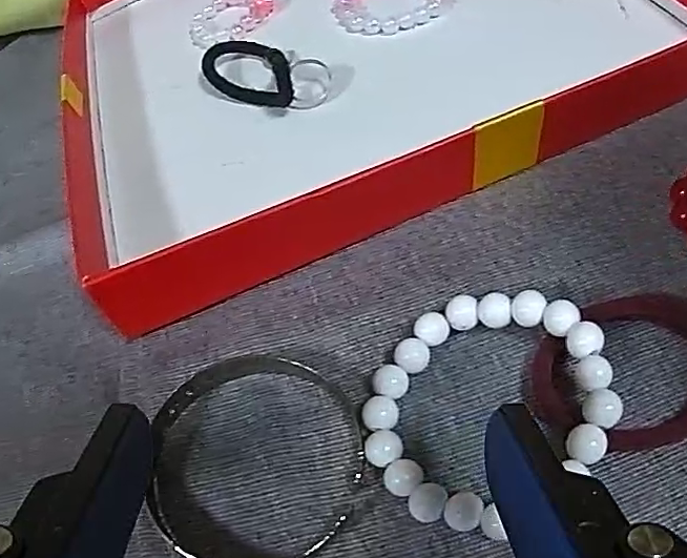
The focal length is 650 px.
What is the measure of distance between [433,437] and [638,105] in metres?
0.138

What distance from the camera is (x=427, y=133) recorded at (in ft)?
0.748

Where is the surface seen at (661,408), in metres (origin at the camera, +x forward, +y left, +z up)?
(0.152, -0.083, -0.034)

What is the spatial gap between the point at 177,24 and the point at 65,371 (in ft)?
0.682

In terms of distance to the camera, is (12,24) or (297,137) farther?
(12,24)

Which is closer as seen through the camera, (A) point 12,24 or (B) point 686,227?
(B) point 686,227

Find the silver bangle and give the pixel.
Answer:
(255, 465)

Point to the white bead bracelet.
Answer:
[487, 412]

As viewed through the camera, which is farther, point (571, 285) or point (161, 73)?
point (161, 73)

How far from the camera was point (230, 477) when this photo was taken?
0.551 feet

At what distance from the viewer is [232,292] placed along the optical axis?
0.666ft

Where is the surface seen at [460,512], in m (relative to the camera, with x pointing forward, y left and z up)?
(0.150, -0.029, -0.057)

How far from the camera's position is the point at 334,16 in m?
0.287

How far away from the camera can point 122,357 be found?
7.95 inches

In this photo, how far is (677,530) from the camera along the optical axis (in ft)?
0.436

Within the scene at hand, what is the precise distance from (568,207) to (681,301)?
4.9 cm

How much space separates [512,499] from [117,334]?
0.149 meters

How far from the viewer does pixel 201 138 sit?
255 millimetres

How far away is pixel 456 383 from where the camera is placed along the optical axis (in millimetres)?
172
